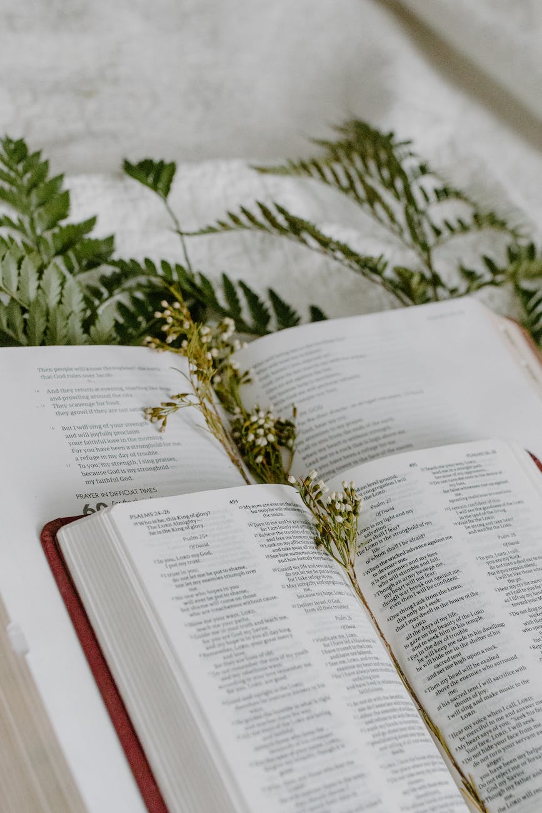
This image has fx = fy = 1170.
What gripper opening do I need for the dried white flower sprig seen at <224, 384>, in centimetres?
4.6 centimeters
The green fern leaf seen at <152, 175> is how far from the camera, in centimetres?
60.9 centimeters
